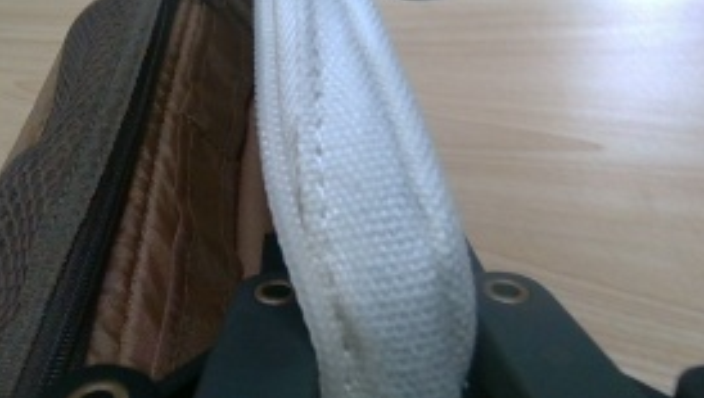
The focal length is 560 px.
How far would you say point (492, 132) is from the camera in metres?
0.236

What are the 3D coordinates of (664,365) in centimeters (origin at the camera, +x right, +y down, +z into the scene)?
(8.7, 4.6, 16.5)

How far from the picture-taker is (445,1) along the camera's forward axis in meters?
0.312

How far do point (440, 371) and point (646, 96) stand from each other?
8.23 inches

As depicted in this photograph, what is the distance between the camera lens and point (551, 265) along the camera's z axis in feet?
0.625

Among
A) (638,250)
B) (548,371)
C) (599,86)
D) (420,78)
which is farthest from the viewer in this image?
(420,78)

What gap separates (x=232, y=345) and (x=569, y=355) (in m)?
0.038

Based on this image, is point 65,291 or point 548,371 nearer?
point 548,371

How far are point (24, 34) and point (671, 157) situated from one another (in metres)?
0.401

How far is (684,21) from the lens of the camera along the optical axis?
0.265 metres

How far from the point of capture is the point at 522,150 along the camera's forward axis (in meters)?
0.227

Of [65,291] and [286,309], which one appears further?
[65,291]

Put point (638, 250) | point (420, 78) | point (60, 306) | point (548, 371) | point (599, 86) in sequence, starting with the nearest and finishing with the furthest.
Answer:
point (548, 371)
point (60, 306)
point (638, 250)
point (599, 86)
point (420, 78)

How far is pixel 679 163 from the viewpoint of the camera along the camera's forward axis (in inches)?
8.29

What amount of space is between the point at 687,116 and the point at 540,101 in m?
0.054

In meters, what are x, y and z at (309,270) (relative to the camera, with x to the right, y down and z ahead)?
(-0.005, 0.009, 0.069)

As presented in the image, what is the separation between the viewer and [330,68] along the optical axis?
79 mm

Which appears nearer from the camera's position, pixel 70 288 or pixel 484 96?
pixel 70 288

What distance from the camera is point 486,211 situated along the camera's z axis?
209mm

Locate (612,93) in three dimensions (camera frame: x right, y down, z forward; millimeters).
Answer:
(109, -45, 240)

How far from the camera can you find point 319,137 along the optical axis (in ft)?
0.242

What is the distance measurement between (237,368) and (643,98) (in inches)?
8.92

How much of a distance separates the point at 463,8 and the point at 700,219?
164 mm
